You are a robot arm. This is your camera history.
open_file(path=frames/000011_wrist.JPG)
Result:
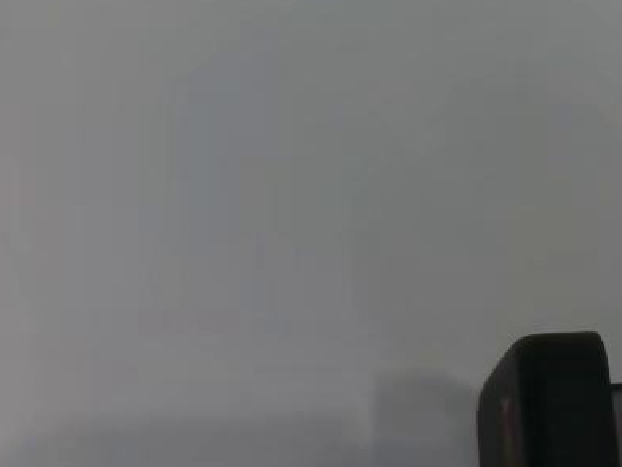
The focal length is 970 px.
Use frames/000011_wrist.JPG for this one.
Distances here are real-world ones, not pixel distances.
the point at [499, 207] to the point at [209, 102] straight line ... 10 cm
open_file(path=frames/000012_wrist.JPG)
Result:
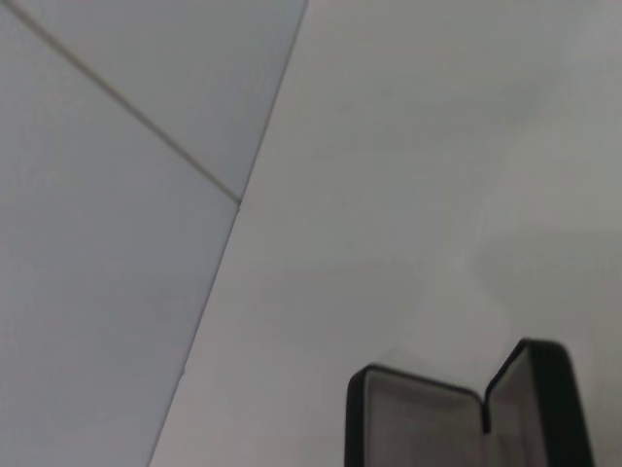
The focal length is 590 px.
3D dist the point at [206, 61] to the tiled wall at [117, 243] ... 15 cm
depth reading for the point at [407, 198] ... 35 cm
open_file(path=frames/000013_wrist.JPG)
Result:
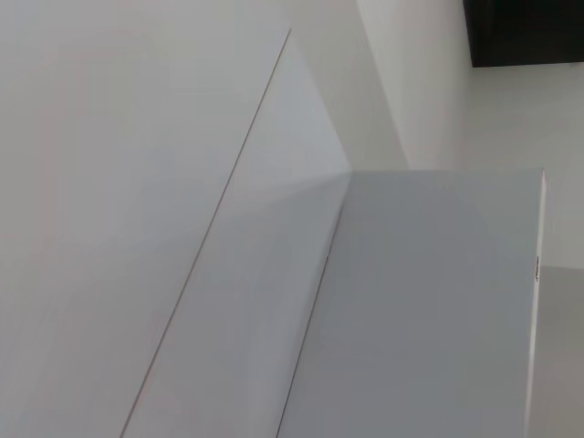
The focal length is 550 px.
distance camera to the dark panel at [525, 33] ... 252 cm
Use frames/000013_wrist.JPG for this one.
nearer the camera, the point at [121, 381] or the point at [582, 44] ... the point at [121, 381]
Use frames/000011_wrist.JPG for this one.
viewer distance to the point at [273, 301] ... 28 cm
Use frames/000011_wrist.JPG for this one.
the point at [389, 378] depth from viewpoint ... 27 cm
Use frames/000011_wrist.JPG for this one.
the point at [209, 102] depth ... 31 cm
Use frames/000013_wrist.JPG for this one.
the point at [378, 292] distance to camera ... 101 cm
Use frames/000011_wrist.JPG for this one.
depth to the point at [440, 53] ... 31 cm
